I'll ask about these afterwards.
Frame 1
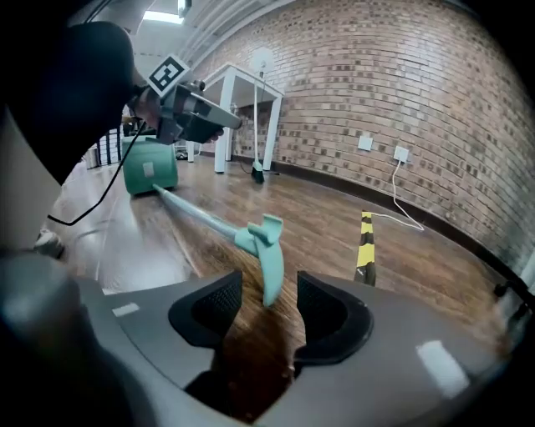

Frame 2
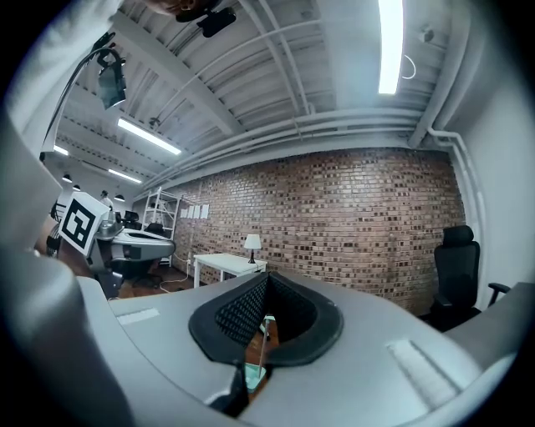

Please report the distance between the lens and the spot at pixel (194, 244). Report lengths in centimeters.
~239.1 centimeters.
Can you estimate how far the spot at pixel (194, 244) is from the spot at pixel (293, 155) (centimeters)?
~257.6 centimeters.
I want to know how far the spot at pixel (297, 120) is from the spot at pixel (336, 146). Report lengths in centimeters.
~72.1 centimeters.
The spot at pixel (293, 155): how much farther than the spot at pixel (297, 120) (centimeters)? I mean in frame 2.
~51.1 centimeters.
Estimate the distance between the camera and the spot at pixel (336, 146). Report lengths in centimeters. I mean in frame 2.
~164.2 centimeters.
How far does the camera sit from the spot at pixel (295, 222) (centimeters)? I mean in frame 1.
~35.8 centimeters.
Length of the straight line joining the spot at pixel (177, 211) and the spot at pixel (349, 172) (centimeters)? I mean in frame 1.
~101.8 centimeters.
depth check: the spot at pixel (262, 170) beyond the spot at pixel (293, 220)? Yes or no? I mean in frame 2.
Yes.
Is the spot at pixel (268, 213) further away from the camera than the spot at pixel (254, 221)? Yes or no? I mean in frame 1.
Yes.
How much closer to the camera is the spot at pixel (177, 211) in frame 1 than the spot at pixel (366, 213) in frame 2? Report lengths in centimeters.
100.4 centimeters.
